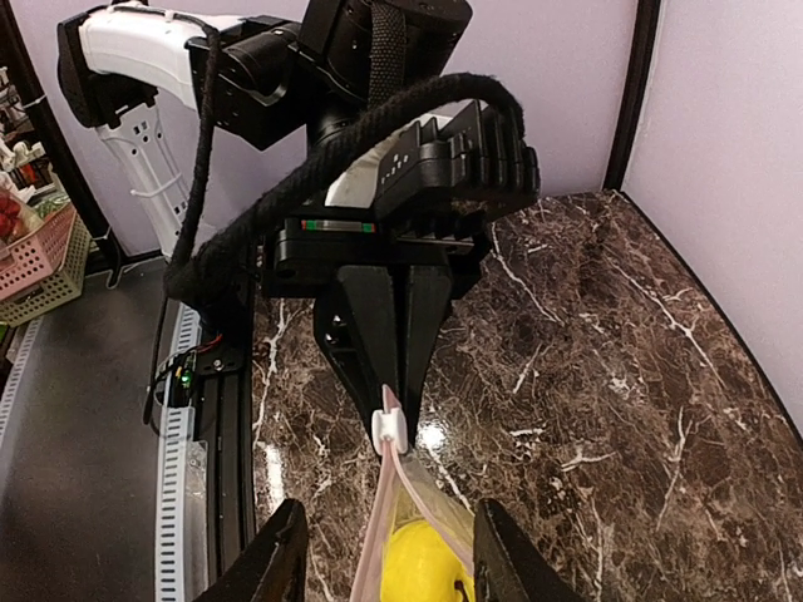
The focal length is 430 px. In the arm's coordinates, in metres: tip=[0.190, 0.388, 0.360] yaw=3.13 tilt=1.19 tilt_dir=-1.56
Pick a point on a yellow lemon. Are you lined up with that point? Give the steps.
Yellow lemon: at (422, 571)
Where the gripper would land, going straight down: (408, 580)
Error right in the image ~ 0.008 m
Error up in the image ~ 0.005 m
Image right, in the arm's axes = (cos(yaw), sin(yaw)) = (cos(3.13), sin(3.13)) = (-1.000, 0.012)
Image up, in the arm's axes = (-sin(yaw), cos(yaw)) = (-0.012, -1.000)
Move = error right * image right + error up * image up = 0.008 * (-1.000, 0.012) + 0.005 * (-0.012, -1.000) = (-0.008, -0.005) m
Target = tip + move = (0.190, 0.388) + (-0.008, -0.005) = (0.182, 0.383) m
Distance to move = sqrt((-0.008)**2 + (-0.005)**2) = 0.009 m
Lined up (within 0.02 m)? 0.009 < 0.02, so yes
